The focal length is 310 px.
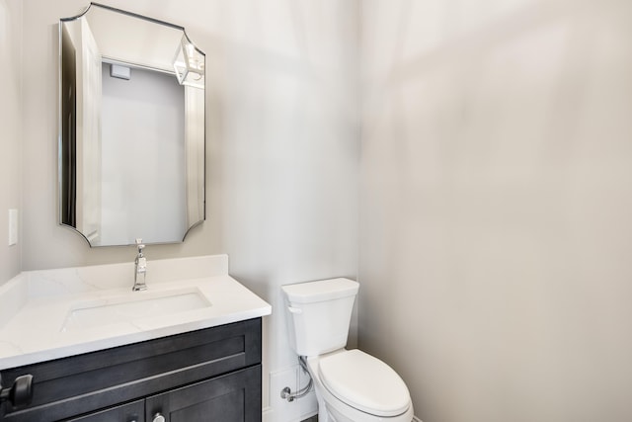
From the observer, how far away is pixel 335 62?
1.96 meters

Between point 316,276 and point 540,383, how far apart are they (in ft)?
3.82

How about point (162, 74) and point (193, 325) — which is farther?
point (162, 74)

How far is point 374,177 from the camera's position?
1.94 m

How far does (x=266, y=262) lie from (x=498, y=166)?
48.7 inches

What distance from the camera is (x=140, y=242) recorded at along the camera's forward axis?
1.36 m

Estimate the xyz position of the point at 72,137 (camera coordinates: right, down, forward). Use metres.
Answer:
(-1.00, -0.30, 1.26)

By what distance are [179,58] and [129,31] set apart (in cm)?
21

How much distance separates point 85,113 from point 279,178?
36.4 inches

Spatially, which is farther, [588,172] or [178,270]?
[178,270]

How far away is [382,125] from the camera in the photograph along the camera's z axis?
188cm

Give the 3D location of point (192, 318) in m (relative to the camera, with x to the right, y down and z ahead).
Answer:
(-0.41, 0.35, 1.00)

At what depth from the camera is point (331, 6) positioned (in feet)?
6.35

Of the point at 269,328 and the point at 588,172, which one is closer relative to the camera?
the point at 588,172

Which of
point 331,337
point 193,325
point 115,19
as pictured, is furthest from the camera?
point 331,337

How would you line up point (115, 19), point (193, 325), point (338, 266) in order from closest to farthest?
point (193, 325) → point (115, 19) → point (338, 266)

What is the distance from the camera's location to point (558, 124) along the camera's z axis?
111cm

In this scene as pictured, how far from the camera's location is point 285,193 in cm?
179

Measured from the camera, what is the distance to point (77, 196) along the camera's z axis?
127cm

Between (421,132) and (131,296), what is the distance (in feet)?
5.15

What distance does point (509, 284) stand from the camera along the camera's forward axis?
126 cm

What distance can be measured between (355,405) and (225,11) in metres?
1.96

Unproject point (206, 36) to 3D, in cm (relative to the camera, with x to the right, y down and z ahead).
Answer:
(-55, -88, 154)
